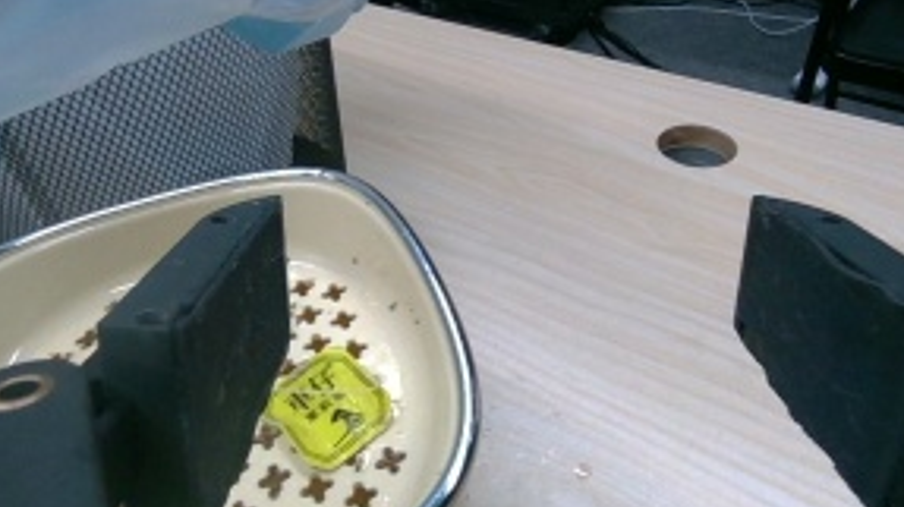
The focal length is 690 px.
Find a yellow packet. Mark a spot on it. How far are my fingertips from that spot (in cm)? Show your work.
Where the fingertips would meet: at (506, 231), depth ≈ 11.2 cm
Yellow packet: at (329, 407), depth ≈ 18.0 cm
Ahead = object depth - fingertip depth = 18.0 - 11.2 = 6.8 cm
Right of the fingertips ≈ -4.1 cm
Down from the fingertips ≈ 5.1 cm
Total distance = sqrt(ahead^2 + right^2 + down^2) = sqrt(6.8^2 + (-4.1)^2 + 5.1^2) = 9.4 cm
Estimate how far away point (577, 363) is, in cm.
31.2
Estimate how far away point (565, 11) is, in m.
1.82
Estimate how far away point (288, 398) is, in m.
0.18
